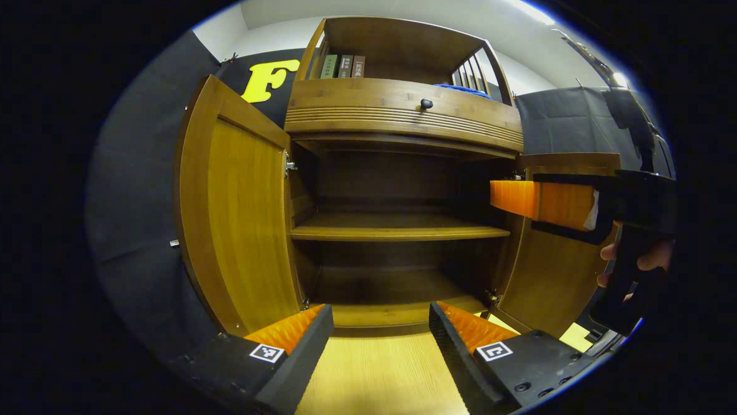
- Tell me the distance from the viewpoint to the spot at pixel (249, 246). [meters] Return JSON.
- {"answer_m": 0.231}
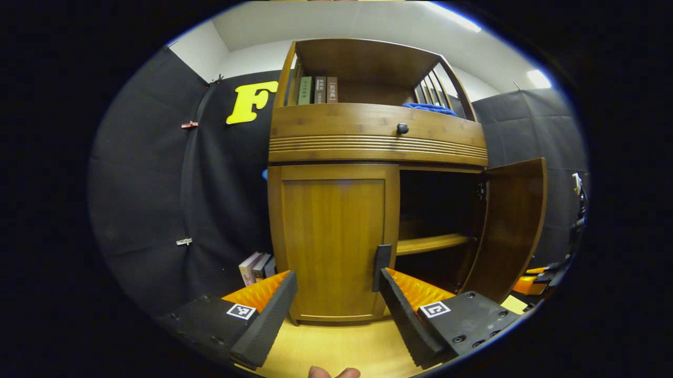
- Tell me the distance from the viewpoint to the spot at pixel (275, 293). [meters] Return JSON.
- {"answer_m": 0.099}
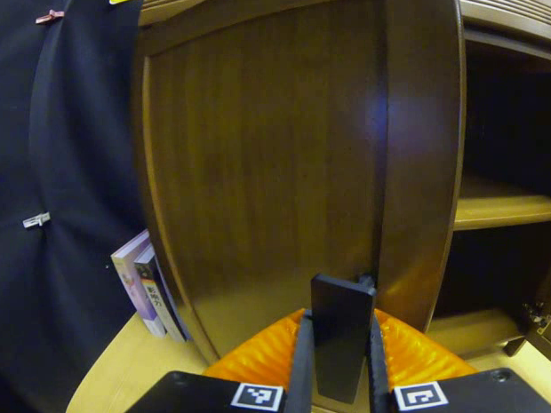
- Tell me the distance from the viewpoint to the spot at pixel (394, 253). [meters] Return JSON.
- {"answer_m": 0.137}
